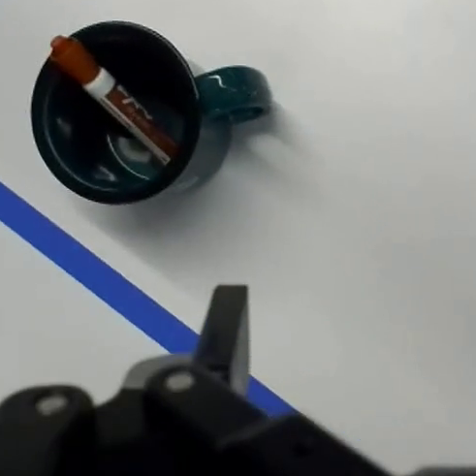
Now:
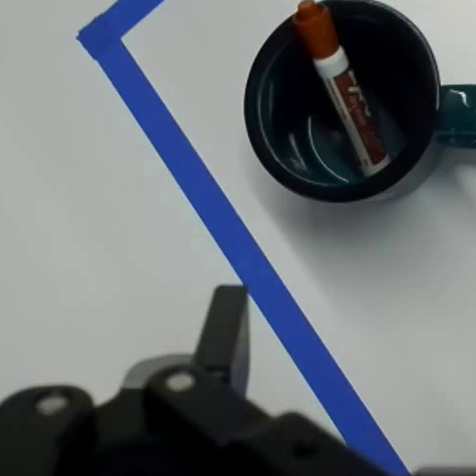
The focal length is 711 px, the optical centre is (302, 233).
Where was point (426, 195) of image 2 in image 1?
[230, 170]
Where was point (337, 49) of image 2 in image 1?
[100, 71]
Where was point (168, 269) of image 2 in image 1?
[30, 309]
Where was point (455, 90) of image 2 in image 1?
[211, 76]
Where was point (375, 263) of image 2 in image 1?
[208, 242]
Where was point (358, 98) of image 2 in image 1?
[134, 107]
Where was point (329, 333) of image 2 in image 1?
[189, 315]
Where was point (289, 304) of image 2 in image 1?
[147, 303]
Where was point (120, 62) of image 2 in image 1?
out of view
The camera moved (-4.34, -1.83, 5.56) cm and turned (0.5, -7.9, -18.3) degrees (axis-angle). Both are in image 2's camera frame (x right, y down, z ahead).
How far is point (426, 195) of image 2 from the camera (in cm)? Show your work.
Same point in image 1: (230, 170)
Lens distortion: small
With the camera's turn undone = (230, 170) rotated by (-0.5, 7.9, 18.3) degrees = (349, 172)
Shift in x = 349 - 426 = -77 px
Pixels from centre = 349 - 302 = 47 px
Depth = (focal length × move right - pixels from centre × move ahead) / shift = (711 × (-4.34) - 47 × 5.56) / (-77) = (-3085.74 - 261.32) / (-77) = -3347.06 / (-77) = 43.5 cm
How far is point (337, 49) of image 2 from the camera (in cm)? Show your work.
Same point in image 1: (100, 71)
Lens distortion: small
With the camera's turn undone = (100, 71) rotated by (-0.5, 7.9, 18.3) degrees = (259, 43)
Shift in x = 259 - 337 = -78 px
Pixels from centre = 259 - 302 = -43 px
Depth = (focal length × move right - pixels from centre × move ahead) / shift = (711 × (-4.34) - (-43) × 5.56) / (-78) = (-3085.74 - (-239.08)) / (-78) = -2846.66 / (-78) = 36.5 cm
